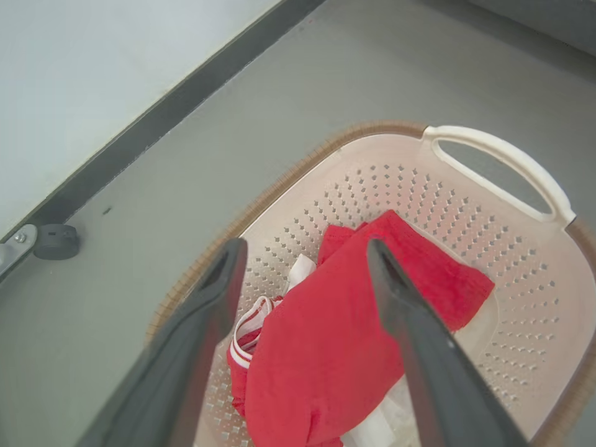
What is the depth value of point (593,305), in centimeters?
17.1 centimeters
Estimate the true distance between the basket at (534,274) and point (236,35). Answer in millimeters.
521 millimeters
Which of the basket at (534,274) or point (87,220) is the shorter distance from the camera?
the basket at (534,274)
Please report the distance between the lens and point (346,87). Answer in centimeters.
46.5 centimeters
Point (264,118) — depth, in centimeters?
47.9 centimeters
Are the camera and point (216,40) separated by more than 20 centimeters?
yep
